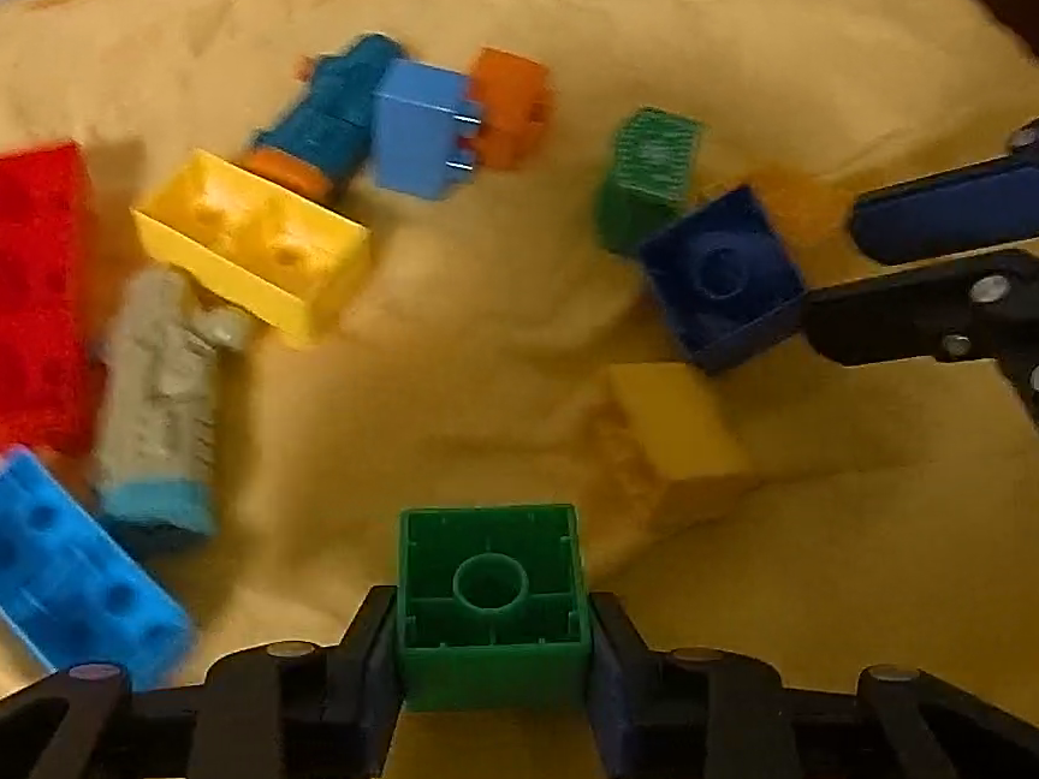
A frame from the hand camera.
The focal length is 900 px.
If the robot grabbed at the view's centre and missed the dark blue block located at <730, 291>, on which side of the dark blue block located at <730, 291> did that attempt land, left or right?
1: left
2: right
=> 1
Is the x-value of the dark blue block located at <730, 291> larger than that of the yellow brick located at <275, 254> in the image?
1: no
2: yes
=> 2
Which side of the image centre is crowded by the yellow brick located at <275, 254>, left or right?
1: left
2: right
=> 1
